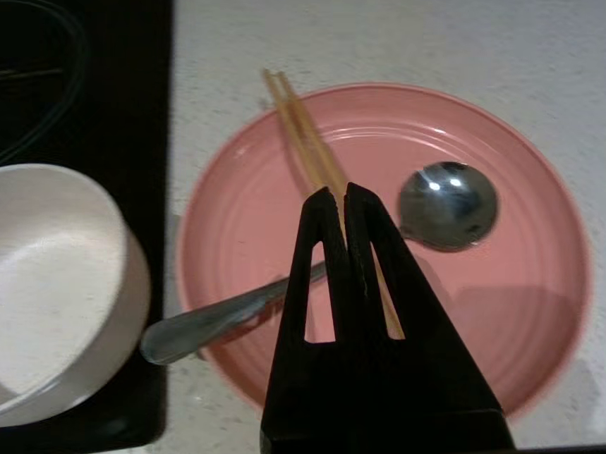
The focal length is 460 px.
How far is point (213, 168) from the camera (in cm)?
25.9
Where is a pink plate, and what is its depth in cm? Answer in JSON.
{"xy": [494, 319], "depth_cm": 21.9}
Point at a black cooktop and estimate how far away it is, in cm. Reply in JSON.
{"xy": [0, 73], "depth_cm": 34.1}
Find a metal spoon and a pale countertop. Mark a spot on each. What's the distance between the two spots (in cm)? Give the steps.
Metal spoon: at (448, 206), depth ≈ 24.3 cm
Pale countertop: at (599, 73), depth ≈ 31.2 cm
Difference in the image plane ≈ 15.7 cm
Depth difference = 31.2 - 24.3 = 6.9 cm
Straight-line distance = √(difference in the image plane² + depth difference²) = √(15.7² + 6.9²) = 17.1 cm
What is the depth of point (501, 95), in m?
0.31
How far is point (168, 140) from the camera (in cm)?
30.1
